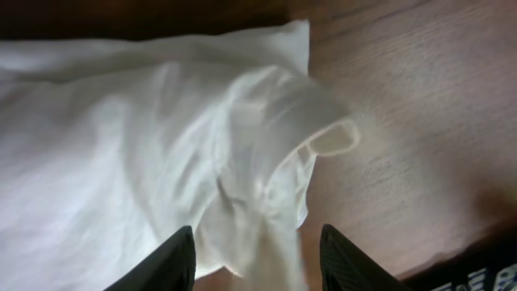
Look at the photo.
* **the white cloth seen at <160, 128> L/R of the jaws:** Left
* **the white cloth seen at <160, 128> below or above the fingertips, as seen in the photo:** Above
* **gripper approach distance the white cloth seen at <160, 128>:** 0.079 meters
